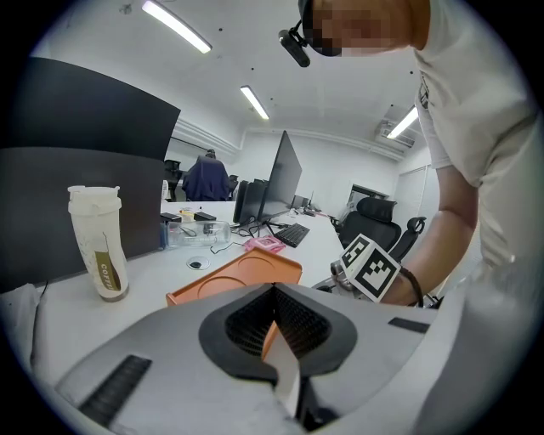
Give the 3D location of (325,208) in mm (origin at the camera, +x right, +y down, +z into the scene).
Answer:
(1538, -204, 3621)

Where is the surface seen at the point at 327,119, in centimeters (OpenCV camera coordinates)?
(161.4, -285.3, 309.0)

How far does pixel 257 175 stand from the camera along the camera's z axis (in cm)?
418.8

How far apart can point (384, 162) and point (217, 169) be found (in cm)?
432.4

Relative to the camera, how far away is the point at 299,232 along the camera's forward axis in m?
0.842

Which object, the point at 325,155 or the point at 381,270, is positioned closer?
the point at 381,270

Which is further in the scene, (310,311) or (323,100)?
(323,100)

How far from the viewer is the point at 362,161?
10.254 ft

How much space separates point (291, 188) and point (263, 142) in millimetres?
3954

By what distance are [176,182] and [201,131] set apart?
5.109ft

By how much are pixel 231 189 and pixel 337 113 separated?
386.0cm

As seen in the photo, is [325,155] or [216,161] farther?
[325,155]

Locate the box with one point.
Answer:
[239, 285]

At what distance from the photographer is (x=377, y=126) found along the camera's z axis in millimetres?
2490

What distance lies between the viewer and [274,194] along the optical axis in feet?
1.844

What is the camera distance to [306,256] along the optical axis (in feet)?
1.815

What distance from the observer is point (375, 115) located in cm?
216.6

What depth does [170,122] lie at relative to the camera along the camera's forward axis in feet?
1.074
